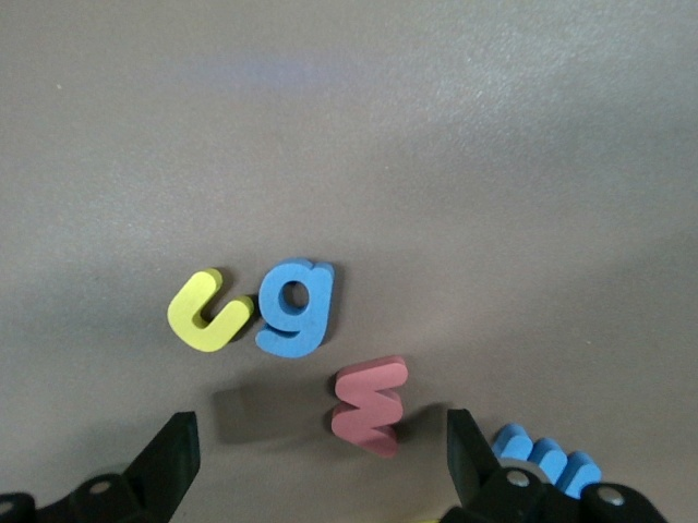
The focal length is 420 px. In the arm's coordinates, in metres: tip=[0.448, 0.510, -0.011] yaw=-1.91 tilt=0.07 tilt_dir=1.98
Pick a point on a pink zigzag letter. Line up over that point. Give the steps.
Pink zigzag letter: at (362, 420)
Going straight down, the gripper lands at: (323, 416)
Offset right in the image ≈ 0.016 m
Offset up in the image ≈ 0.007 m
Image right, in the arm's axes = (cos(yaw), sin(yaw)) = (cos(-1.91), sin(-1.91)) = (-0.333, -0.943)
Image up, in the arm's axes = (-sin(yaw), cos(yaw)) = (0.943, -0.333)
Move = offset right × image right + offset up × image up = 0.016 × (-0.333, -0.943) + 0.007 × (0.943, -0.333) = (0.001, -0.017) m
Goal = tip + move = (0.448, 0.510) + (0.001, -0.017) = (0.449, 0.493) m
Distance to move = √(0.001² + (-0.017)²) = 0.017 m
Already lined up (within 0.02 m)? 0.017 < 0.02, so yes
